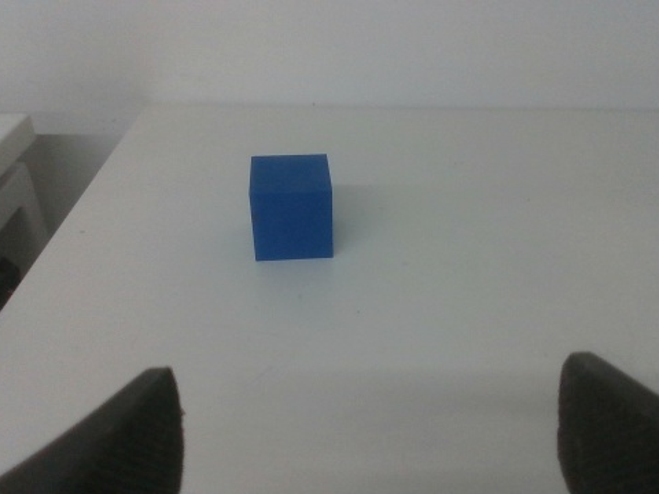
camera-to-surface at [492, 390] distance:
30.8 cm
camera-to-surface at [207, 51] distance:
60.8 cm
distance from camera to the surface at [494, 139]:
55.7 cm
